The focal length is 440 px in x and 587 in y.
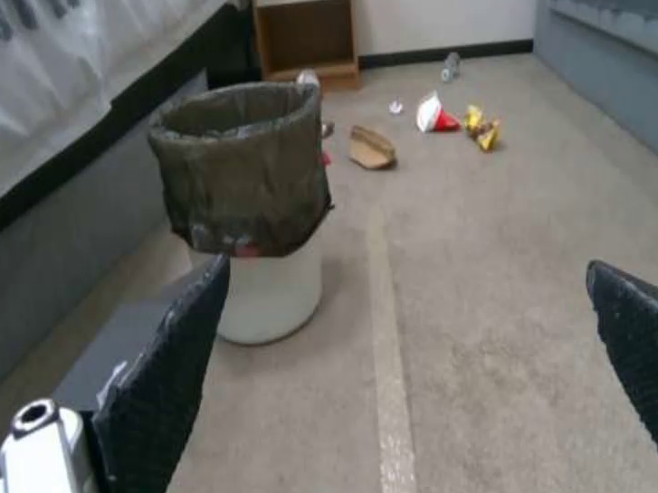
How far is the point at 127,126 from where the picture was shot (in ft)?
3.156

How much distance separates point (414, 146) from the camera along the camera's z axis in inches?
48.82

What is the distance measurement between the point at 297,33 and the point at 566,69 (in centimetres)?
103.9

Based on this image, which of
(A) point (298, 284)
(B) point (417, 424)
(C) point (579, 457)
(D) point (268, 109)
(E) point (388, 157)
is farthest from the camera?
(E) point (388, 157)

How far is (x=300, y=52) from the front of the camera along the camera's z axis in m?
1.866

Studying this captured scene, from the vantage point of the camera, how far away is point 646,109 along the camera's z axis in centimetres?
105.8

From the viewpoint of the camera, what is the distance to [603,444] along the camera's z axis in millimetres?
470

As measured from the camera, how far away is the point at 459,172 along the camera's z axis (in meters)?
1.079

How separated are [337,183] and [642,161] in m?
0.734

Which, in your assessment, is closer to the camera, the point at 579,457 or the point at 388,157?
the point at 579,457

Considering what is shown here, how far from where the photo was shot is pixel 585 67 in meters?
1.401

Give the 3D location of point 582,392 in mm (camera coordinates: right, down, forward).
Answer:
(319, 137, 530)

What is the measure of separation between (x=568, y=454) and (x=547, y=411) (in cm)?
5.5

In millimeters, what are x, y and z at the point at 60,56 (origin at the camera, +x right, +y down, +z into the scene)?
(-389, -207, 669)

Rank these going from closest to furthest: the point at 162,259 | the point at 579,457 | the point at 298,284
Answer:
1. the point at 579,457
2. the point at 298,284
3. the point at 162,259

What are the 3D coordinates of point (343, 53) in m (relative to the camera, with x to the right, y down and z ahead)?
(0.064, -0.601, 1.856)

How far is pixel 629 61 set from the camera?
1125mm

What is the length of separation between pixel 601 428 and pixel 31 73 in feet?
2.622

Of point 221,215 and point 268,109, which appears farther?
point 268,109

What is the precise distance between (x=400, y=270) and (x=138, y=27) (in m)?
0.627

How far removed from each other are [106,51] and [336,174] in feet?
1.837

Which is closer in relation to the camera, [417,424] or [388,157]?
[417,424]

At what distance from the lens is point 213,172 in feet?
1.847
